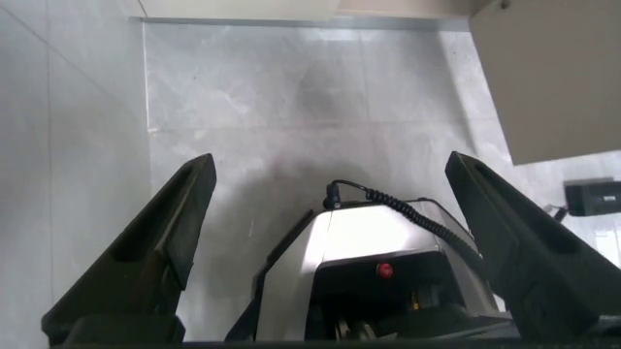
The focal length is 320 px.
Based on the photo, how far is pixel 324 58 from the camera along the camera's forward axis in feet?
2.75

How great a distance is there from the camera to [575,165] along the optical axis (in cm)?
100.3

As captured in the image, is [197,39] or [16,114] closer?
[16,114]

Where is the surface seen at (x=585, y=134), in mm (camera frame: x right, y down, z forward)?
(553, -93, 627)

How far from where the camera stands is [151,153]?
726 mm

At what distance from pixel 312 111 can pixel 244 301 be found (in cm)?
49.5

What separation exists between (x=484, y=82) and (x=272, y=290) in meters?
0.87

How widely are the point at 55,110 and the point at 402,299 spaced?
590mm

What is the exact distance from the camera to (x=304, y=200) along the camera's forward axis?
79.7cm

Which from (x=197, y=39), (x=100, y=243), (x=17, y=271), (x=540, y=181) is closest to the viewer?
(x=17, y=271)

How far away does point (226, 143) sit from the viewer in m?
0.77

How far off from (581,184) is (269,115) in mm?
1007

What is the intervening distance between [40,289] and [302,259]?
0.34 metres

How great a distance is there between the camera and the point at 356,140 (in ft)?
2.77

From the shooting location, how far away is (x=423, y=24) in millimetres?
855

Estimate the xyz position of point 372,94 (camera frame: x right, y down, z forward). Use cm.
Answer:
(17.1, -23.4, 86.5)

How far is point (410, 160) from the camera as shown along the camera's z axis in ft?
2.87

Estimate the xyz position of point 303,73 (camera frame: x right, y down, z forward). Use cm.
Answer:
(-1.6, -27.9, 82.5)

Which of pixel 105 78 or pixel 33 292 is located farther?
pixel 105 78

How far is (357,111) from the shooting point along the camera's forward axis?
0.85 meters

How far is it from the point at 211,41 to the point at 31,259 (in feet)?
2.05

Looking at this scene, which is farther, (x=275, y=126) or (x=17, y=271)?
(x=275, y=126)

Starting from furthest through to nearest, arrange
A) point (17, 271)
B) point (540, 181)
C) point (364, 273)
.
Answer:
1. point (540, 181)
2. point (364, 273)
3. point (17, 271)
